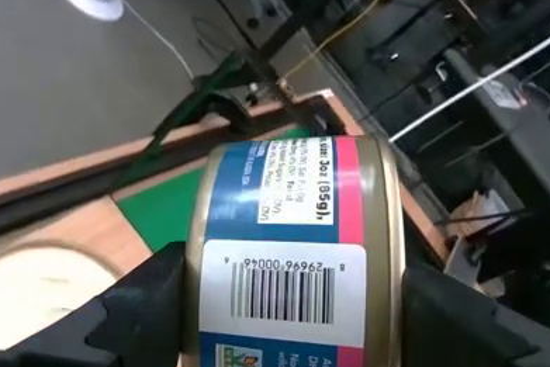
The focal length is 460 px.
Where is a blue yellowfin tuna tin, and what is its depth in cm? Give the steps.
Location: (293, 277)
Opposite edges: (186, 284), (400, 284)
Span in the image = 400 − 186 = 214 px
Physical span ≈ 4.1 cm
Depth = focal length × physical span / span in the image = 460 × 4.1 / 214 = 8.8 cm
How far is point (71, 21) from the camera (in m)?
1.703
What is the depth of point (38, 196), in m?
0.296
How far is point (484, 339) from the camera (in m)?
0.061
